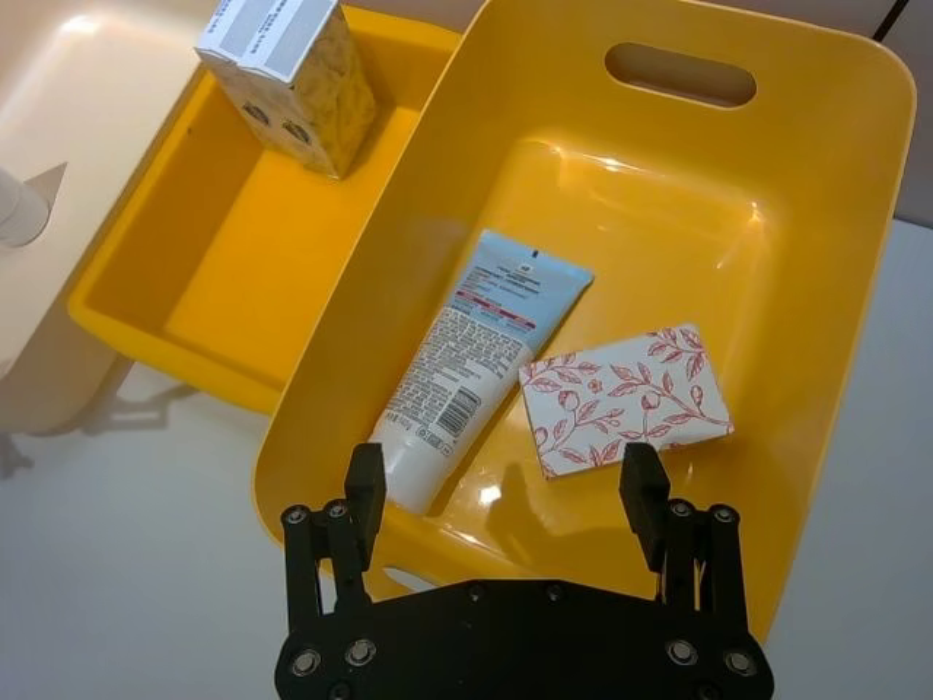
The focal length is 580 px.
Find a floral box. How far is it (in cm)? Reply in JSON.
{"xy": [646, 387], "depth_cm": 29.9}
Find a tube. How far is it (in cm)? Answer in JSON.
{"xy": [513, 295], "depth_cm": 34.7}
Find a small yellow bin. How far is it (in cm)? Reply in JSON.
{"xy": [720, 185], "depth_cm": 35.8}
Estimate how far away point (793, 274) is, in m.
0.31
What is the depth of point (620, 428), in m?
0.29
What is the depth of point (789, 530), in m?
0.20
